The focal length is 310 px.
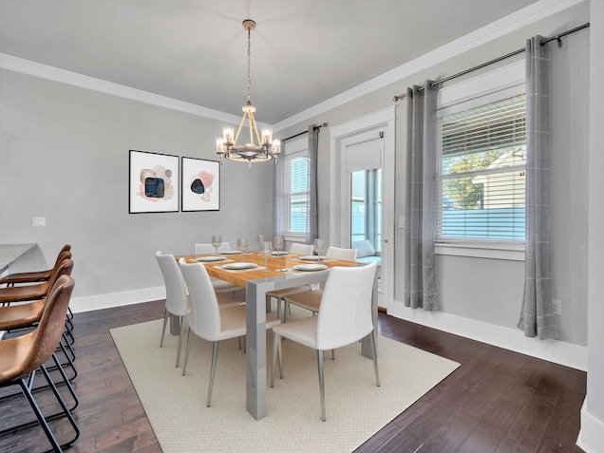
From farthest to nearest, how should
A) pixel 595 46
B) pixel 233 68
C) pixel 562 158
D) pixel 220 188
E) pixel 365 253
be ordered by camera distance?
pixel 220 188 > pixel 365 253 > pixel 233 68 > pixel 562 158 > pixel 595 46

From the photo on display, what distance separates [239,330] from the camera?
199cm

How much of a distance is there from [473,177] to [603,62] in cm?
156

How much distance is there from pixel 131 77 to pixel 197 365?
3.36m

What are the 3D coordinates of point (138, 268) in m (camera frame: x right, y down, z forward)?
(-2.19, 0.56, 4.18)

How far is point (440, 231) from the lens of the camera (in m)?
3.24

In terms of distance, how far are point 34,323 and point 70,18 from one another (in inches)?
98.1

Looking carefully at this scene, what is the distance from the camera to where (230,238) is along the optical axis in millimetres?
5059

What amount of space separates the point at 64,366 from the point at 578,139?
4.21 m

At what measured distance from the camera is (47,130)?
11.6 ft

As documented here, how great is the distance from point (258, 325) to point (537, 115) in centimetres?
255

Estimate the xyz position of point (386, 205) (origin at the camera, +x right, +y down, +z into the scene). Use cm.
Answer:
(101, -25, 370)

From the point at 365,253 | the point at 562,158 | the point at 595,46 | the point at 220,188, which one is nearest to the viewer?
the point at 595,46

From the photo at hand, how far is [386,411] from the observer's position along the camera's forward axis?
5.92ft

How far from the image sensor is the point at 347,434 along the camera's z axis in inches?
63.5

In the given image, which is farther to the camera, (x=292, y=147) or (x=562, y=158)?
(x=292, y=147)

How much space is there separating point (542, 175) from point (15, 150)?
5.04 m

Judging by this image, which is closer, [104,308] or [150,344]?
[150,344]

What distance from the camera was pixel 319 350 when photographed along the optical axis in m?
1.79

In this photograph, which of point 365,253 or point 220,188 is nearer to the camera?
point 365,253

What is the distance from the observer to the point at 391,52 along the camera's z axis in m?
3.20

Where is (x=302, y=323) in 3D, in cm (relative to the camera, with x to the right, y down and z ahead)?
(0, 63, 204)

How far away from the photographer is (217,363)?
7.93ft
